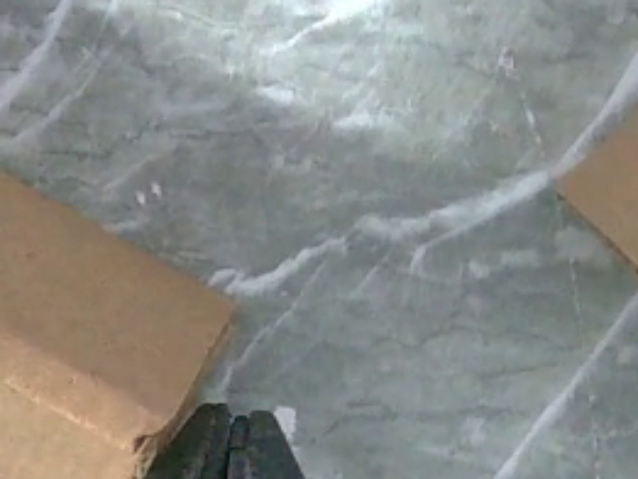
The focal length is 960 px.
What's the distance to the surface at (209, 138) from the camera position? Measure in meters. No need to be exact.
approximately 0.15 m
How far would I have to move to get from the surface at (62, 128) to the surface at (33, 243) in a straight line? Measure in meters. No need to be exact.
approximately 0.02 m
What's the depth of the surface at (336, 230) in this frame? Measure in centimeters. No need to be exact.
approximately 15 cm
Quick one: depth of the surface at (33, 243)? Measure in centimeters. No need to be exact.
approximately 14 cm
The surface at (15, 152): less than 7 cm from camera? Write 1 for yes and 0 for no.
0
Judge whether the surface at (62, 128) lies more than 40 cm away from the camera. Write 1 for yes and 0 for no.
0
